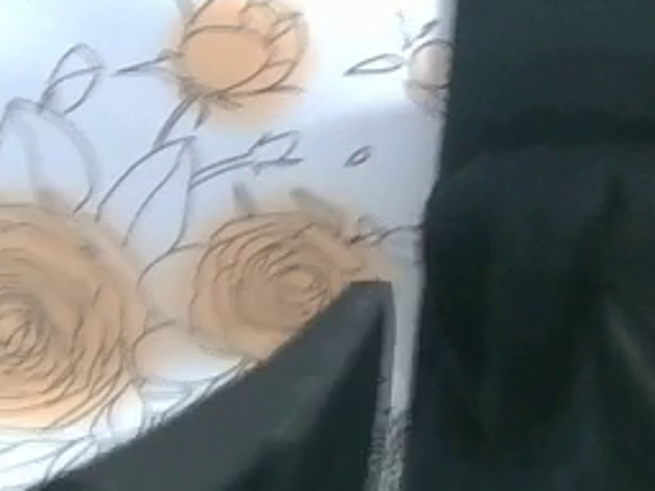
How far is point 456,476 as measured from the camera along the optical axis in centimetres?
16.9

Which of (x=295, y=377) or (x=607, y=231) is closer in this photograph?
(x=295, y=377)

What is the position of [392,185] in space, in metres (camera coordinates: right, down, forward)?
(0.011, -0.010, 0.161)

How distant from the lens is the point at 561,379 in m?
0.161

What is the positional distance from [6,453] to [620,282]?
0.336ft

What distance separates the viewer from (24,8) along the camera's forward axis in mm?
149

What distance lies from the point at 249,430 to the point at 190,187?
2.83 inches

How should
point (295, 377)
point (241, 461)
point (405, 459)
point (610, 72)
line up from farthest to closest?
point (405, 459) > point (610, 72) > point (295, 377) > point (241, 461)

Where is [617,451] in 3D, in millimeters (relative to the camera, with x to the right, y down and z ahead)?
(35, 25, 118)

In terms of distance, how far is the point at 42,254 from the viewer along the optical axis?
162 mm

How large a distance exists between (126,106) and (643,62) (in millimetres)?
79

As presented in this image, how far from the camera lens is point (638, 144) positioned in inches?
6.02

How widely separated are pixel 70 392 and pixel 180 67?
0.056 meters

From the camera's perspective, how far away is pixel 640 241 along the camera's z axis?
152 mm

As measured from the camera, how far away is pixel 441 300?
161mm

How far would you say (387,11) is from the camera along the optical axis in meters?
0.151

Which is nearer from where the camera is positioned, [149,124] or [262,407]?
[262,407]

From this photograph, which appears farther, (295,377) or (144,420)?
(144,420)

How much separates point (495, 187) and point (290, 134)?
3.3cm

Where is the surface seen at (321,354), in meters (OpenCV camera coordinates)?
(0.000, 0.012, 0.116)

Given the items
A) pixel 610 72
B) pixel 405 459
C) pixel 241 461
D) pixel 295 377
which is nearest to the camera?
pixel 241 461

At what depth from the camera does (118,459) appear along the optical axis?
0.089 meters

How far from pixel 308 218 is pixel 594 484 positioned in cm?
6.6
